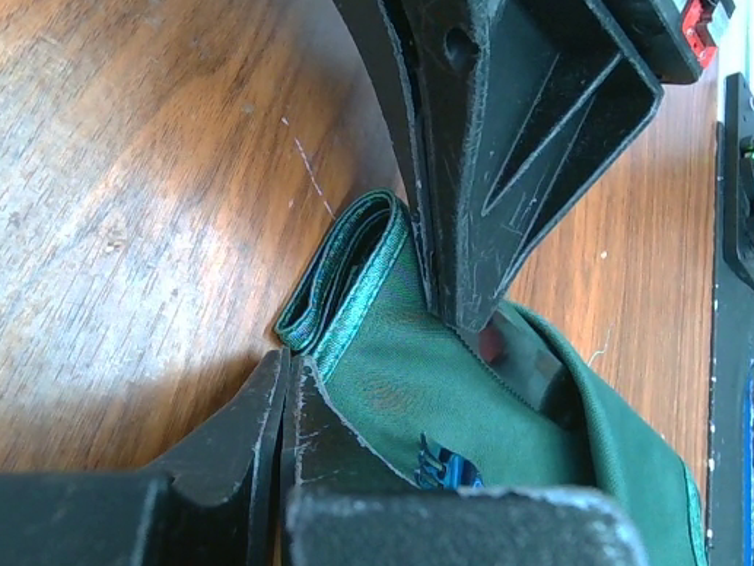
sideways alignment to the green cloth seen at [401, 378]: 3 cm right
the green cloth along-axis distance ahead of gripper: 1 cm
